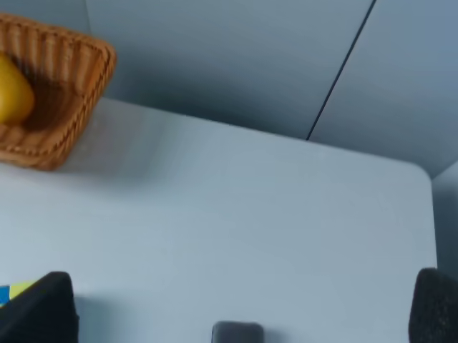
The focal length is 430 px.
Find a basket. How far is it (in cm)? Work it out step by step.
Pixel: (72, 79)
Opposite edges: (24, 166), (61, 27)
Size in pixels = sqrt((61 - 24)^2 + (166 - 27)^2) = 144 px
Actual size: about 18.8 cm
Depth = focal length * actual size / size in pixels = 430 * 18.8 / 144 = 56.1 cm
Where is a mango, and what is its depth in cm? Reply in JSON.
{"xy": [13, 92], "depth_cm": 52.6}
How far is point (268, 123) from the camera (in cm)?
76.7
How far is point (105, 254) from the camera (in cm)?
50.9
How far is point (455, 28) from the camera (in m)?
0.521
